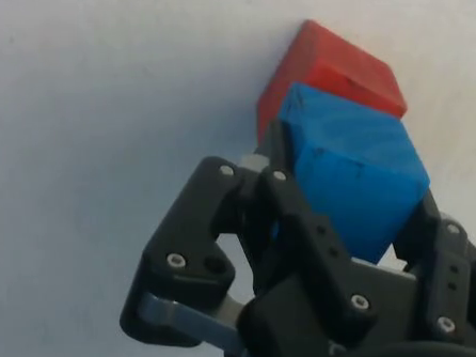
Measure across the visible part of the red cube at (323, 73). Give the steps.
True size ≈ 5.9 cm
Opposite edges: (266, 84), (385, 63)
Size in the image = √((385 - 266)² + (84 - 63)²) = 121 px
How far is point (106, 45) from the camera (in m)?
0.315
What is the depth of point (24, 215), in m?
0.373
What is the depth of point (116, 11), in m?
0.305
